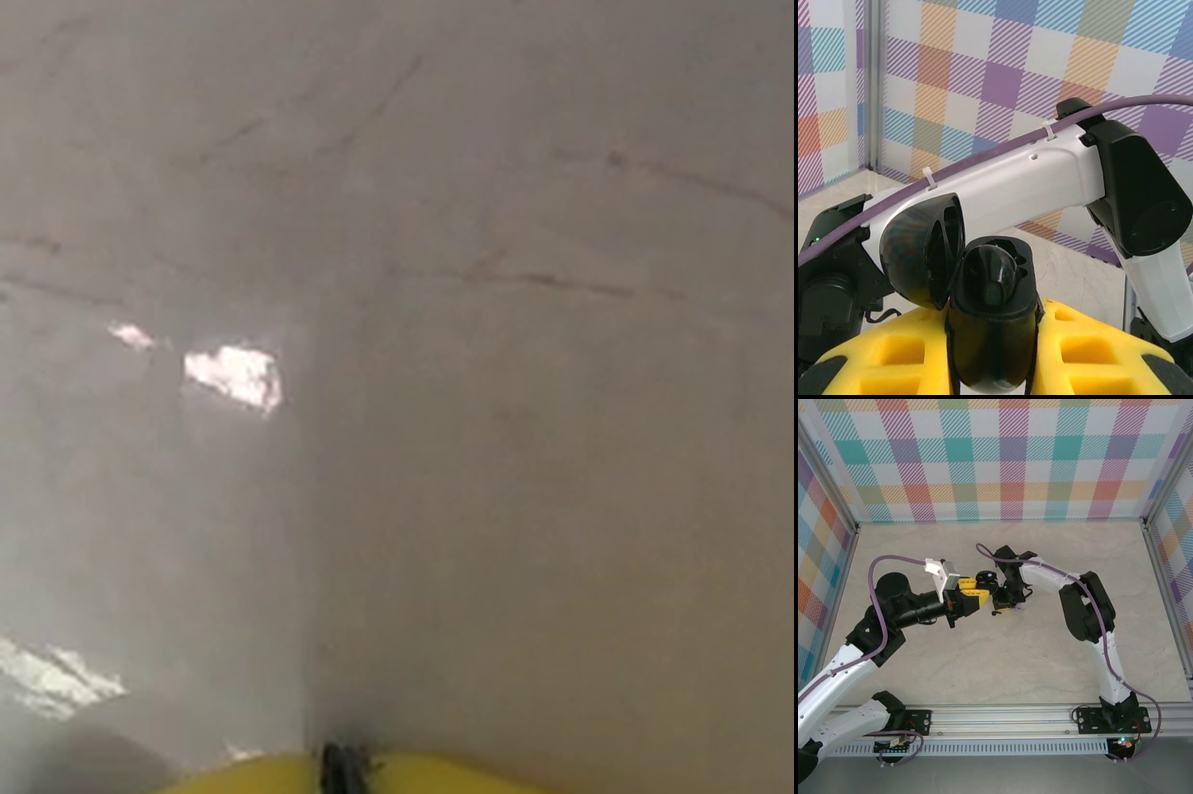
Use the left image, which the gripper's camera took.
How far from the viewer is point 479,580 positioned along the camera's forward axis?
3.29 inches

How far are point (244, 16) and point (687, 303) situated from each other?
1.00 inches

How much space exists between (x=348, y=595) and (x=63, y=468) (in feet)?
0.061

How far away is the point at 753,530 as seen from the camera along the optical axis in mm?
77

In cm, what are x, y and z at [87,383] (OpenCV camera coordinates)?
(-1.8, -0.1, 8.6)

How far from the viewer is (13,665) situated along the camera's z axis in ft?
0.324

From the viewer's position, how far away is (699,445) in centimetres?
7.6

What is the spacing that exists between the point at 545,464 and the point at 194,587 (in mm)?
24

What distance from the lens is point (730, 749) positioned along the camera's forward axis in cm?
8.3

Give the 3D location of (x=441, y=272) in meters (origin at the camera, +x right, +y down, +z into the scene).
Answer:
(0.002, -0.006, 0.076)

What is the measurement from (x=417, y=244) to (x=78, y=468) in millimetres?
27

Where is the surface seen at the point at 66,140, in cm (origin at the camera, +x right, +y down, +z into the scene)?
(-1.8, -1.4, 7.9)

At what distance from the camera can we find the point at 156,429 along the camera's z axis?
86mm

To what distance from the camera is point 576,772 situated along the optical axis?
0.287 ft

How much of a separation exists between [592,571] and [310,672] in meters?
0.019

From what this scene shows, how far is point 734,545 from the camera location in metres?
0.077

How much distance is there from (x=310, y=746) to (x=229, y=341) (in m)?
0.027

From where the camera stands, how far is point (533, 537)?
0.081 meters
